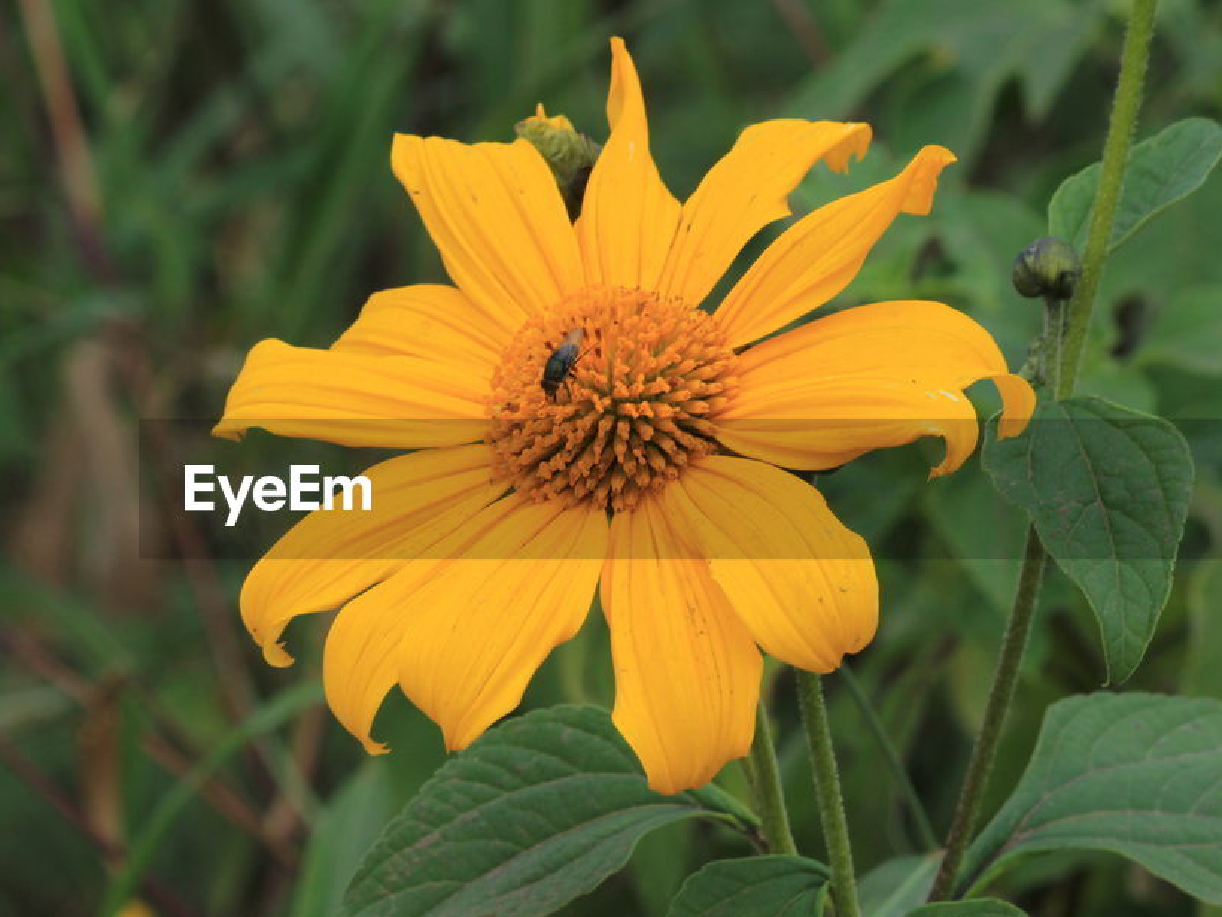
Query: Please determine how far apart the pollen disc florets at pixel column 608, row 397 and the yellow flower at pixel column 610, row 436 are.
Result: 0.7 centimetres
Query: Camera distance of the green stem at pixel column 853, row 904?
Result: 33.8 centimetres
Query: Where along the depth axis is the yellow flower at pixel column 610, row 436, counting from the camera?
Result: 35.5 centimetres
Query: What depth would a depth sensor at the camera report for the yellow petal at pixel column 869, row 388?
Result: 32.8 centimetres
Query: How far do you reckon the green leaf at pixel column 477, row 858 is from the yellow petal at pixel column 869, row 388?
Result: 6.9 centimetres
Query: How far off is the pollen disc florets from whoever took this picture?
Result: 34.9 centimetres
Query: how far the green stem at pixel column 853, row 904 from the surface at column 410, row 418
Result: 7.7 centimetres
